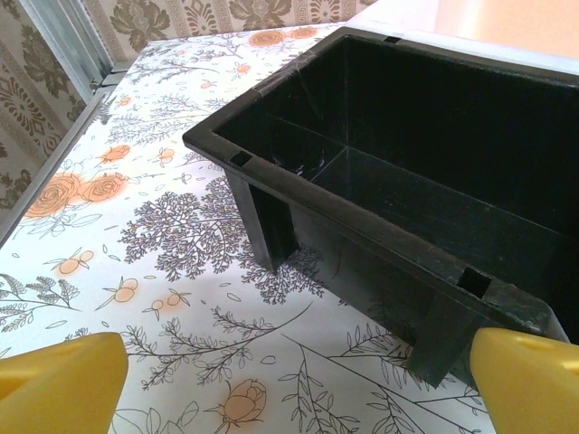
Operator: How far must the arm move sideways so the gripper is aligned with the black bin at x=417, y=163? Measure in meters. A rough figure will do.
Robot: right by 0.07 meters
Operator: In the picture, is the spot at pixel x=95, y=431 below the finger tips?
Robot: yes
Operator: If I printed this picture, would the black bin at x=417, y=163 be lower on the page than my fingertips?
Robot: no
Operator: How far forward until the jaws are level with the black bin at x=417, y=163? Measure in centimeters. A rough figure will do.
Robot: 14 centimeters
